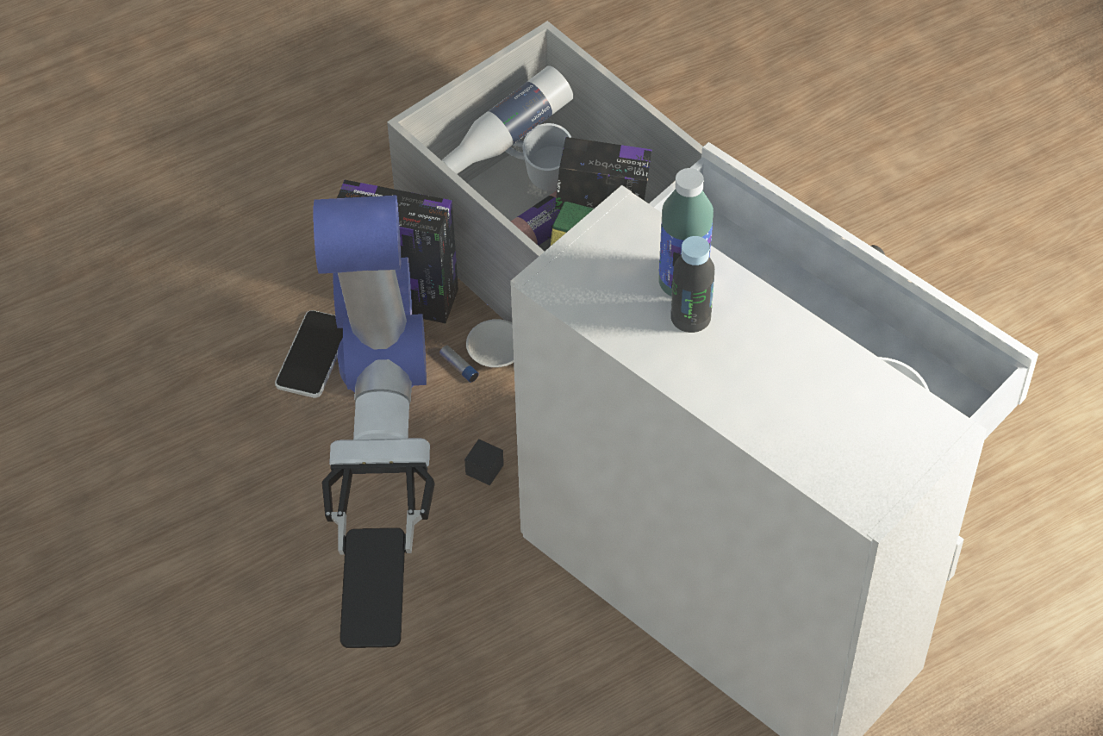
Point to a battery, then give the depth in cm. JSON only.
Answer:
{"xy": [458, 364], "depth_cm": 305.4}

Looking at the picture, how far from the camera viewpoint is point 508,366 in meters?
3.07

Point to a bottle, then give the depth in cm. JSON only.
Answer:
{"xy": [512, 119], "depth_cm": 309.8}

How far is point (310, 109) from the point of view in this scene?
336.8 centimetres

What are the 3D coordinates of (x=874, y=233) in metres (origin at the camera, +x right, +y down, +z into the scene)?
(0.478, -0.200, 3.210)

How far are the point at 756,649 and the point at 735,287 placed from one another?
1.509ft

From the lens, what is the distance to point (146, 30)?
3.47 metres

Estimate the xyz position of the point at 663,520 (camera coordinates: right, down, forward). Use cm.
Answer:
(13.4, 18.2, 257.6)

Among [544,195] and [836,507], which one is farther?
[544,195]

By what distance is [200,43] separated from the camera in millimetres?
3455

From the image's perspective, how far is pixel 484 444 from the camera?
9.671 feet

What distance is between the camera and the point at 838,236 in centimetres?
253.2

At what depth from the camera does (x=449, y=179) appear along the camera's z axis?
9.833ft

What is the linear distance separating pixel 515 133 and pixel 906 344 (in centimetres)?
79.5

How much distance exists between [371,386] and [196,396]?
1.433ft

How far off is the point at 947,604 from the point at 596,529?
19.15 inches

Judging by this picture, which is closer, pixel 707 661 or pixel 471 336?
pixel 707 661

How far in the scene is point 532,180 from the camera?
125.95 inches

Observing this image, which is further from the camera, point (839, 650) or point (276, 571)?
point (276, 571)
